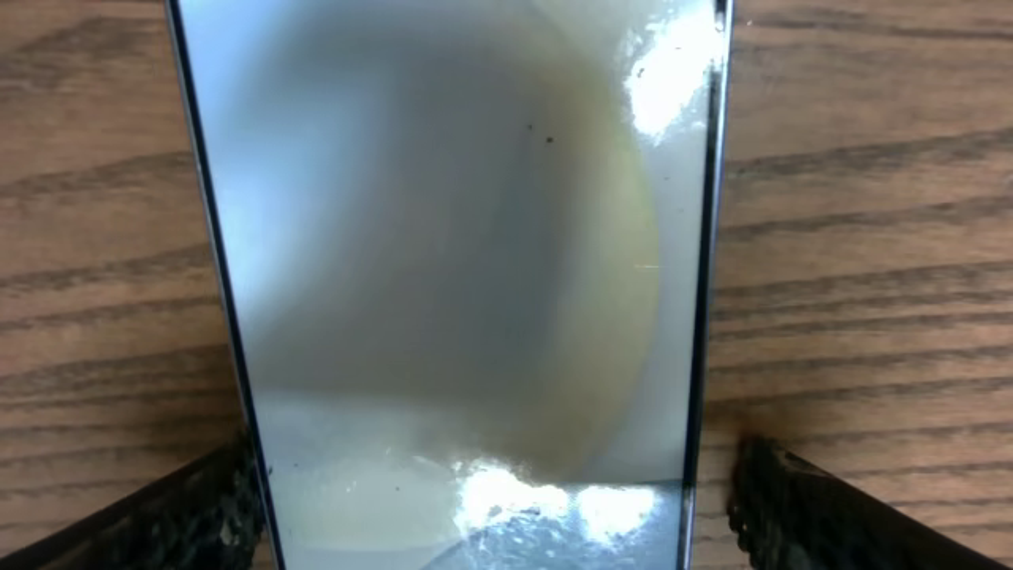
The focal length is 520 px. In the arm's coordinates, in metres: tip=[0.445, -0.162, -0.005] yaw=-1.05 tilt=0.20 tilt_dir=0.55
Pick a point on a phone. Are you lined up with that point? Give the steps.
Phone: pixel (459, 148)
Where the gripper would land: (502, 467)
Error right in the picture ≈ -0.007 m
Error up in the picture ≈ 0.057 m
Picture right, in the arm's axes = (cos(yaw), sin(yaw)) = (cos(-1.05), sin(-1.05)) = (0.498, -0.867)
Picture up, in the arm's axes = (-sin(yaw), cos(yaw)) = (0.867, 0.498)
Move = error right × picture right + error up × picture up = -0.007 × (0.498, -0.867) + 0.057 × (0.867, 0.498) = (0.046, 0.034) m
New position = tip + move = (0.445, -0.162) + (0.046, 0.034) = (0.491, -0.128) m
Distance to move = √(0.046² + 0.034²) = 0.057 m
Lined up (within 0.02 m)? 0.057 ≥ 0.02, so no
